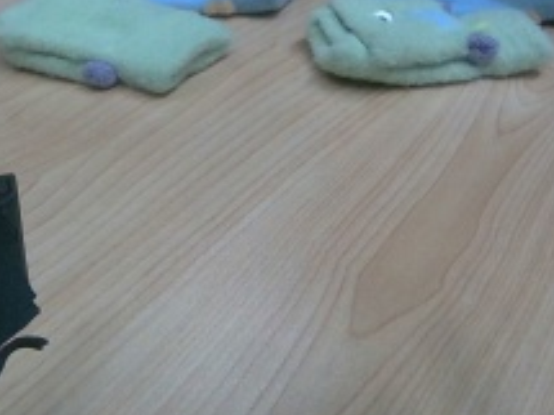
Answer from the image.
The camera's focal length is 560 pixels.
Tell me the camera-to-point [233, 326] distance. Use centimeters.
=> 16.0 cm.
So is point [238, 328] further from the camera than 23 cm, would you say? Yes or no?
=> No.
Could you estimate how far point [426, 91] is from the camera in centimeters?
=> 27.0 cm.
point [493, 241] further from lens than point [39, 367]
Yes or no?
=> Yes.
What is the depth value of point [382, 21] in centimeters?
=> 27.3 cm.
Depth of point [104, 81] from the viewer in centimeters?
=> 25.9 cm.
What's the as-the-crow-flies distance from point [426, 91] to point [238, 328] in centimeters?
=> 16.5 cm.
